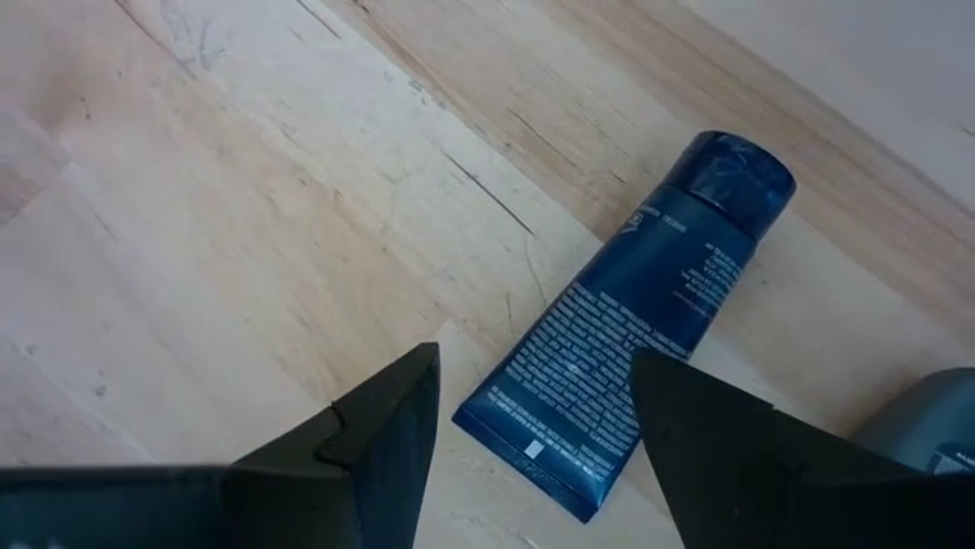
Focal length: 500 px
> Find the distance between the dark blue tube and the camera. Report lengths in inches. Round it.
5 inches
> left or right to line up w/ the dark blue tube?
right
